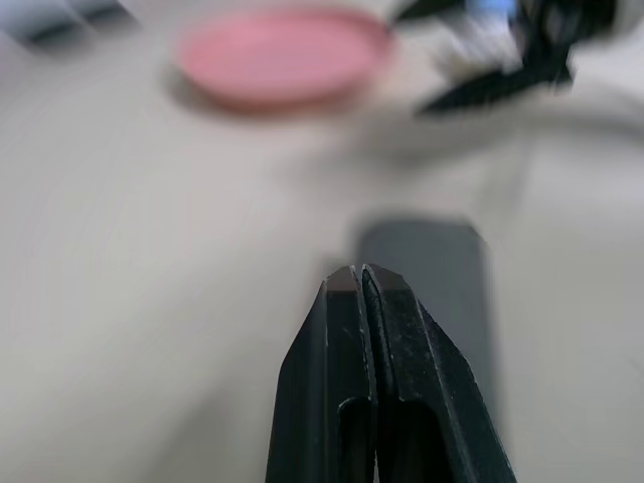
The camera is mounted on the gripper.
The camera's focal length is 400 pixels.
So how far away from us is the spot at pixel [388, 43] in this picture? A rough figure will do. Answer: ~36 centimeters.
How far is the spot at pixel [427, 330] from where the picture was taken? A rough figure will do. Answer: ~7 centimeters.
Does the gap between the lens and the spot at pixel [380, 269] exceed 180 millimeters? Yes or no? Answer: No.
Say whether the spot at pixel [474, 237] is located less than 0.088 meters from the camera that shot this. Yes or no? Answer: No.
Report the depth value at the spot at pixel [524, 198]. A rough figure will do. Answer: ~22 centimeters.
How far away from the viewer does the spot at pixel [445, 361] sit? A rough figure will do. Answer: ~6 centimeters.
